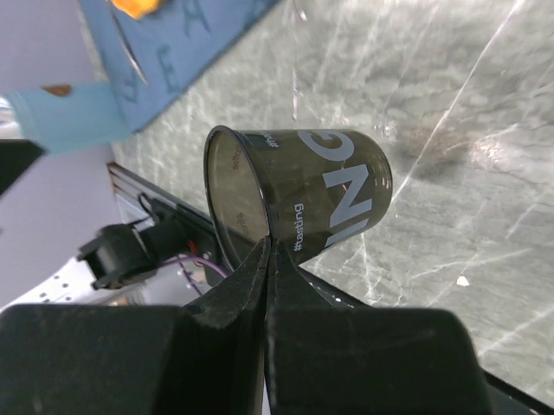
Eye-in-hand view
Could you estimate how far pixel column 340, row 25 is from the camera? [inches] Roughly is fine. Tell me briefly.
Pixel column 340, row 25 sits about 10in away.

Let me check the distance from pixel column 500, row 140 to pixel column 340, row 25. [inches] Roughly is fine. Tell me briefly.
Around 6in.

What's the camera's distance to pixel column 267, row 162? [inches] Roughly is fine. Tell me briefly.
About 6in from the camera.

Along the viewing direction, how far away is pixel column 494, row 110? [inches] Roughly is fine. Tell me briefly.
It's about 8in away.

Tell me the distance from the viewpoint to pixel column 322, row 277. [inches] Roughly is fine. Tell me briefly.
Approximately 15in.

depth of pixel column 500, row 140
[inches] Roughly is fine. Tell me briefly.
Pixel column 500, row 140 sits about 8in away.

